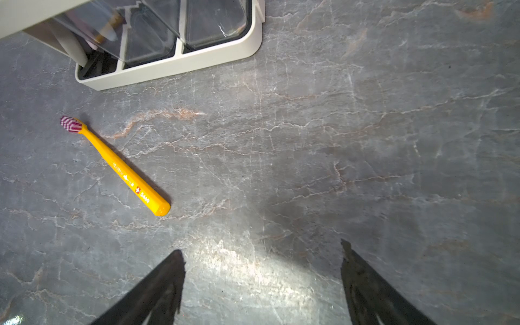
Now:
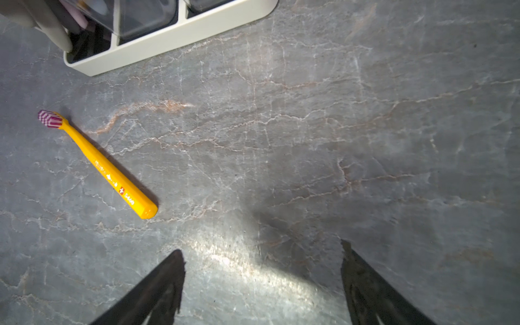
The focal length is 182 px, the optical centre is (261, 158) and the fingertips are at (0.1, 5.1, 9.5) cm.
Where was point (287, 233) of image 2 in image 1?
[289, 228]
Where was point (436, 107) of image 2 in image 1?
[418, 117]
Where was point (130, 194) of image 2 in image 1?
[145, 193]
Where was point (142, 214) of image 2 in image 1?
[156, 212]
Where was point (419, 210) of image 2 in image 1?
[404, 206]
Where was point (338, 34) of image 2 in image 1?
[334, 54]
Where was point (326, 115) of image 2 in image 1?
[324, 123]
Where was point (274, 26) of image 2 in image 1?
[278, 46]
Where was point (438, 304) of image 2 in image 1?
[422, 289]
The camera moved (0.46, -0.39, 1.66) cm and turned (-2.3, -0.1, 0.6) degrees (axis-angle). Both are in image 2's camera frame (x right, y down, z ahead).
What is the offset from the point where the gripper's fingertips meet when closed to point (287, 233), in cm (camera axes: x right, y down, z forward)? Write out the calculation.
Same point in image 1: (289, 228)
Lens distortion: small
Without the rotation = (289, 228) rotated by (2.3, 0.1, -0.6) degrees = (290, 219)
Disparity in y = 219 - 233 = -14 px
Pixels from centre = 219 - 158 = 61 px
Depth = (focal length * move down - pixels from centre * move ahead) / disparity = (182 * (-0.39) - 61 * 1.66) / (-14) = (-70.98 - 101.26) / (-14) = -172.24 / (-14) = 12.3 cm
Right of the camera ≈ 1.8 cm
Down from the camera ≈ 4.8 cm
From the fingertips = (right, down, depth) - fingertips = (1.8, 4.8, 12.3) - (0.1, 5.1, 9.5) = (1.7, -0.3, 2.8) cm
Would closing now pinch that exact spot? no
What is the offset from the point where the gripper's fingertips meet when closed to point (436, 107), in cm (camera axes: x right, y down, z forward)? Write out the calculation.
Same point in image 1: (418, 117)
Lens distortion: small
Without the rotation = (418, 117) rotated by (2.3, 0.1, -0.6) degrees = (420, 108)
Disparity in x = 420 - 436 = -16 px
Pixels from centre = 420 - 261 = 159 px
Depth = (focal length * move right - pixels from centre * move ahead) / disparity = (182 * 0.46 - 159 * 1.66) / (-16) = (83.72 - 263.94) / (-16) = -180.22 / (-16) = 11.3 cm
Right of the camera ≈ 10.9 cm
Down from the camera ≈ -2.9 cm
From the fingertips = (right, down, depth) - fingertips = (10.9, -2.9, 11.3) - (0.1, 5.1, 9.5) = (10.8, -8.0, 1.8) cm
Would closing now pinch that exact spot? no
